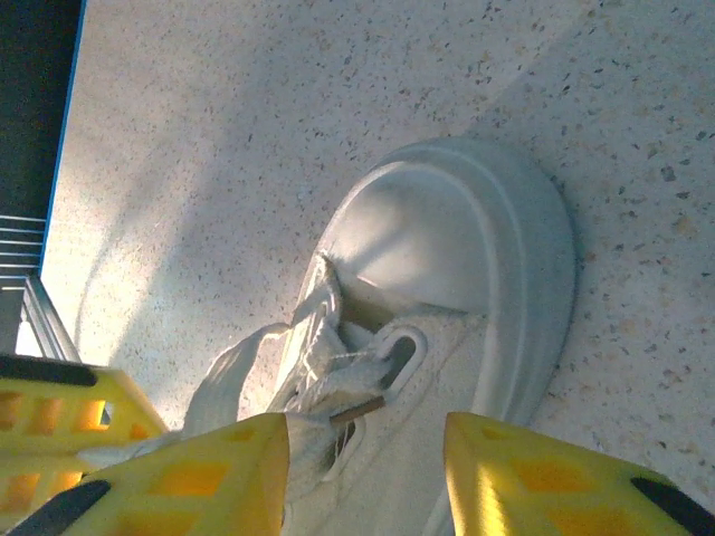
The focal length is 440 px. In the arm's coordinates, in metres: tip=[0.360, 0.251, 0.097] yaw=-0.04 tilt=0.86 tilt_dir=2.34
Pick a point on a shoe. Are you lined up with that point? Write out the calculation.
Shoe: at (432, 312)
Spot straight below the gripper: (458, 402)
Offset right in the picture ~ -0.005 m
Offset up in the picture ~ 0.026 m
Picture right, in the arm's axes = (cos(yaw), sin(yaw)) = (cos(-0.04), sin(-0.04)) = (0.999, -0.040)
Picture up, in the arm's axes = (-sin(yaw), cos(yaw)) = (0.040, 0.999)
Move = offset right * picture right + offset up * picture up = -0.005 * (0.999, -0.040) + 0.026 * (0.040, 0.999) = (-0.004, 0.026) m
Goal = tip + move = (0.360, 0.251) + (-0.004, 0.026) = (0.356, 0.277) m
Length of the move = sqrt((-0.004)**2 + 0.026**2) = 0.026 m
Lined up (within 0.02 m)? 0.026 >= 0.02, so no
